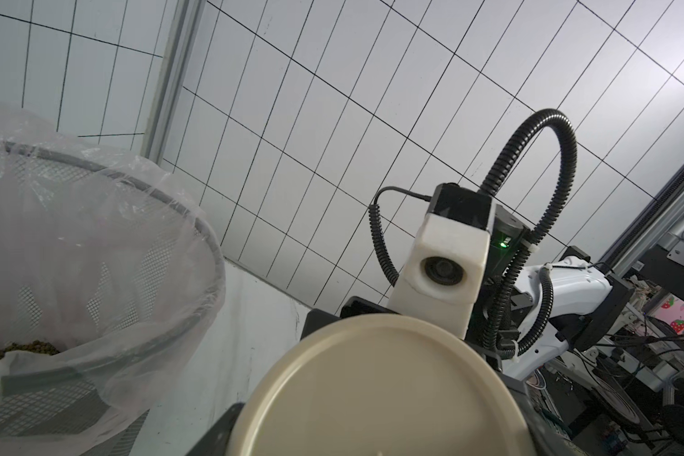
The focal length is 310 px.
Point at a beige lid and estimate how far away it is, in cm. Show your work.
Position in the image: (379, 425)
Edges: (240, 414), (520, 414)
Size in pixels = 520 - 240 = 280 px
Actual size: about 7.6 cm
Depth = focal length * actual size / size in pixels = 310 * 7.6 / 280 = 8.4 cm
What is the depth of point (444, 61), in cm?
58.3
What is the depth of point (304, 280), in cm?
78.3
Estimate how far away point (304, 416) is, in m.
0.086
